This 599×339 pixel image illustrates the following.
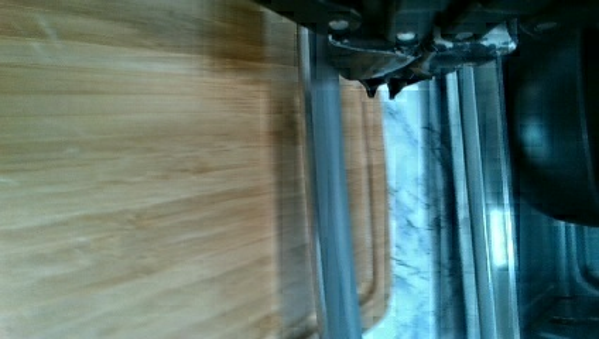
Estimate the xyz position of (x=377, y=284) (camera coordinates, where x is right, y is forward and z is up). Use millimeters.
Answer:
(38, 232, -64)

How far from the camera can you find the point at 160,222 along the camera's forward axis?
142mm

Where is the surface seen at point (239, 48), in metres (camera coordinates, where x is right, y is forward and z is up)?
(-0.026, 0.173, 0.046)

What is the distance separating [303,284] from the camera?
0.189 meters

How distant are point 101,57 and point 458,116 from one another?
0.270m

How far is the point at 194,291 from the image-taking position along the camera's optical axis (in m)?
0.150

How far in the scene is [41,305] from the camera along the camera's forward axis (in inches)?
4.55

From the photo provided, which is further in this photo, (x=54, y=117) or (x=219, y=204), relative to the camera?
(x=219, y=204)

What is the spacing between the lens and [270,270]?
0.176 metres

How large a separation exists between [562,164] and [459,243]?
91mm

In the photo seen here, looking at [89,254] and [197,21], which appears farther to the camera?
[197,21]

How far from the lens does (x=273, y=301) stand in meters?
0.176

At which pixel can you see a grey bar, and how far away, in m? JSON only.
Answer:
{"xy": [328, 212], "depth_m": 0.167}

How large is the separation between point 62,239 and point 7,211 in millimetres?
16

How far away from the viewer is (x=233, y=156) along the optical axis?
16.7 centimetres

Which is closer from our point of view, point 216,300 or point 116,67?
point 116,67

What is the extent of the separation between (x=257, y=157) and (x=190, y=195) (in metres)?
0.035

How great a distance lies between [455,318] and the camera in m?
0.332
